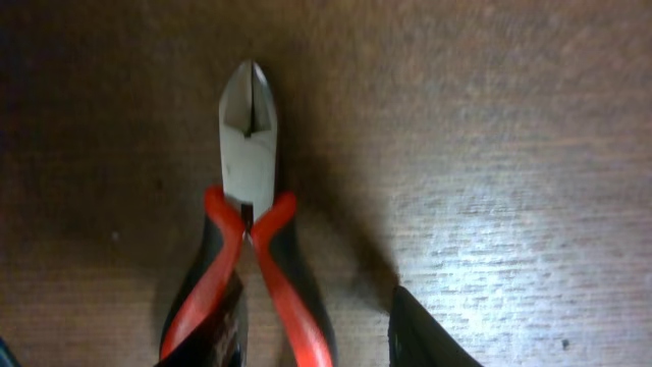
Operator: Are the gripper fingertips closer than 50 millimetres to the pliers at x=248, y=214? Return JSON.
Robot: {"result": true}
